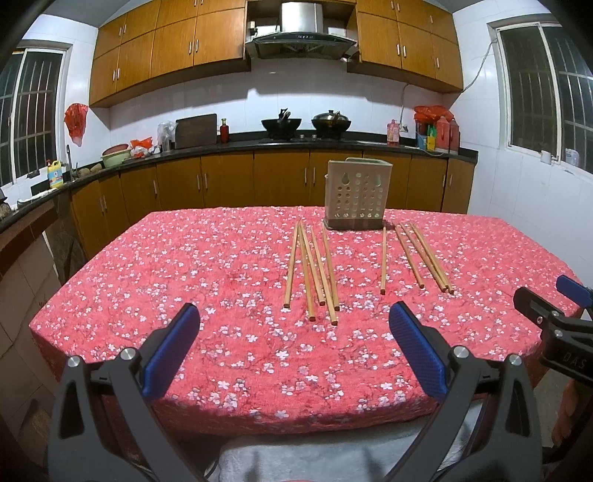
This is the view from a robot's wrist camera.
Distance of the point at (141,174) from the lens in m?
1.39 m.
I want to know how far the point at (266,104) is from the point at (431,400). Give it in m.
2.14 m.
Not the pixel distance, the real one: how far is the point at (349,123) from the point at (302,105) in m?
0.50 m.
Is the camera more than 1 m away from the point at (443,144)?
Yep.
